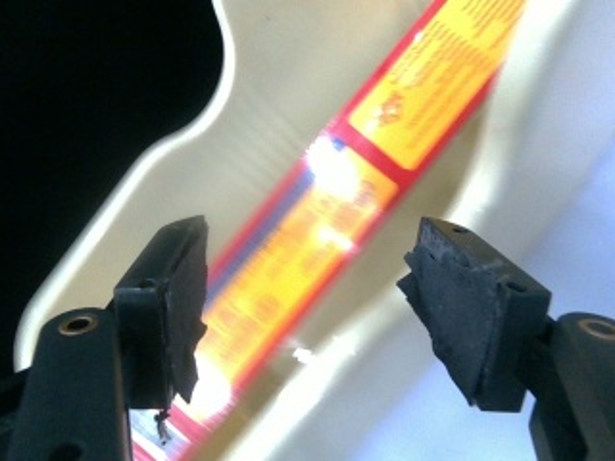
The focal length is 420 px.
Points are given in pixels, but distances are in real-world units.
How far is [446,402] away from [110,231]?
25.9cm

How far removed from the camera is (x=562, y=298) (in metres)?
0.247

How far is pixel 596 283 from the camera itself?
9.48 inches

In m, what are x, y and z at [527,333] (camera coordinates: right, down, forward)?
(0.037, 0.018, 0.075)

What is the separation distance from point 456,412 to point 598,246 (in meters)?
0.123

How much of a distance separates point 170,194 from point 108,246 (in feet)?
0.215

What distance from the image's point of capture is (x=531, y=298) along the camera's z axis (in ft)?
0.239

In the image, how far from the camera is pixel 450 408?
260mm

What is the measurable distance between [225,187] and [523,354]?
0.827 ft

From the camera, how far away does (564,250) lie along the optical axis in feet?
0.832

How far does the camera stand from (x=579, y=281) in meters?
0.245

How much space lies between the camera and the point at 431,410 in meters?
0.265

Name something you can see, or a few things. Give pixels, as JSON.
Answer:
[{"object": "long red-and-yellow box", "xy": [343, 210]}]

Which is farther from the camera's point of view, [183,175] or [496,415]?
[183,175]

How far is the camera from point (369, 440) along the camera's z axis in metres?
0.269

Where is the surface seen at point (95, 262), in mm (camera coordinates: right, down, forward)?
(-167, 25, 314)
